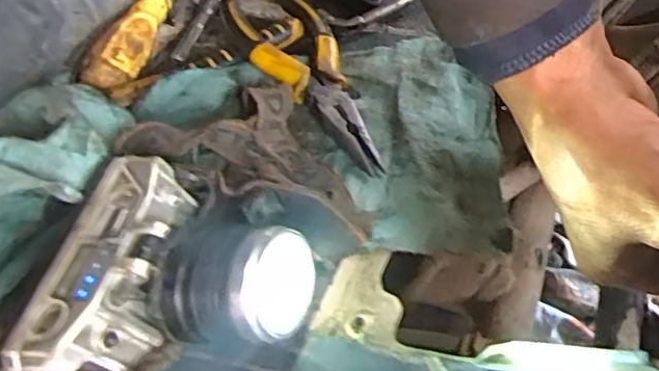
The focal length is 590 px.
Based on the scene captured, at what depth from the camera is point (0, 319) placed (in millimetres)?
299

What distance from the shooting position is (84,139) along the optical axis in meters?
0.28

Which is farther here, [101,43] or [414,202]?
[101,43]

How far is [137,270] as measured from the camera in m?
0.24

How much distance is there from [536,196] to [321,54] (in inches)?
6.46

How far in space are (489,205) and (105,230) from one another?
182mm

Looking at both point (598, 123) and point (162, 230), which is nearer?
point (598, 123)

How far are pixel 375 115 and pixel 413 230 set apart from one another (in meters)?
0.07

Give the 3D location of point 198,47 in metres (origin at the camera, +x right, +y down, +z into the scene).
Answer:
(-0.081, -0.091, 0.410)

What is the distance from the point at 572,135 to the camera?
21.5 centimetres

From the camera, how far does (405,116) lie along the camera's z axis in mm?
326

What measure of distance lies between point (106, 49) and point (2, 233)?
11.7cm

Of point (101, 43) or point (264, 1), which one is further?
point (264, 1)

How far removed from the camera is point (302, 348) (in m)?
0.26

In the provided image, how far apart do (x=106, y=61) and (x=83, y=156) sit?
114 millimetres

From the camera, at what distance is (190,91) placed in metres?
0.35

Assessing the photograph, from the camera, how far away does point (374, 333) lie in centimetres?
26.6

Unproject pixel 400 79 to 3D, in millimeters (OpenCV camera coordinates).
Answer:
(42, -62, 345)

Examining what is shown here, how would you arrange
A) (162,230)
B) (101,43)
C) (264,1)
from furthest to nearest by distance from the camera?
(264,1)
(101,43)
(162,230)

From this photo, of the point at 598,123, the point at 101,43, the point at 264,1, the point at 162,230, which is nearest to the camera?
the point at 598,123

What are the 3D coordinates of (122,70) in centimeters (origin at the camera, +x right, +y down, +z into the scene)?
(-11.5, -6.9, 37.9)

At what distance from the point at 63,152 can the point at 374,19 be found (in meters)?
0.20

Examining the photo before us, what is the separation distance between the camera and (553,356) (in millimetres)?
194
